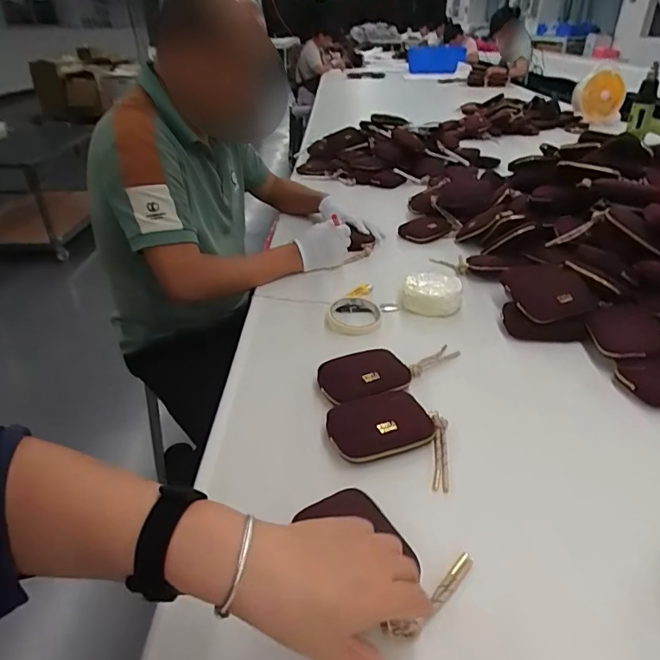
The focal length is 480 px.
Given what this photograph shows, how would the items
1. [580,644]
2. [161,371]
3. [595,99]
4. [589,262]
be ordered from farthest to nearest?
[595,99], [161,371], [589,262], [580,644]

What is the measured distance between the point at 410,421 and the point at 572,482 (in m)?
0.190

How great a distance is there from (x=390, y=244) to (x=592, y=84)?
179.5 centimetres

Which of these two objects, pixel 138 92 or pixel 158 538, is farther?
pixel 138 92

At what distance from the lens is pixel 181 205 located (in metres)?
0.838

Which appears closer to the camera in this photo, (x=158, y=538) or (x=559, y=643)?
(x=158, y=538)

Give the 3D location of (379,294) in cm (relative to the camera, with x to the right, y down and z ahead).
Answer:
(10.4, -7.5, 101.0)

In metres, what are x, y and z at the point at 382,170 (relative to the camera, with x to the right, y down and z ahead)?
(0.162, -0.495, 1.500)

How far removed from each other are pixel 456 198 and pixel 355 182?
426 mm

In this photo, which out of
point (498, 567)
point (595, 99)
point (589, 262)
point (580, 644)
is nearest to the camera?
point (580, 644)

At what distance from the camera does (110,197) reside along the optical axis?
2.810ft

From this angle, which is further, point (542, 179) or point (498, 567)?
point (542, 179)

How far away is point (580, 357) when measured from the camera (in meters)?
0.703

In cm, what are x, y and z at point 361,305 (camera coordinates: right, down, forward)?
(5.4, -4.3, 83.4)

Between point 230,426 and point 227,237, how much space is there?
51.4 centimetres

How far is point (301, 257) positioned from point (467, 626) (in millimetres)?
692

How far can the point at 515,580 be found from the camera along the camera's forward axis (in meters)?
0.441

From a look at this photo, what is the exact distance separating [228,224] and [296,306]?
0.339 meters

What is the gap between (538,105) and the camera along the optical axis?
235.1cm

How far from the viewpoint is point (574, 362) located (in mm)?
700

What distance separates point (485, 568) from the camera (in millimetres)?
448

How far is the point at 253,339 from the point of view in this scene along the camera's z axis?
0.794 meters

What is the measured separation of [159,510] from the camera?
0.315 meters
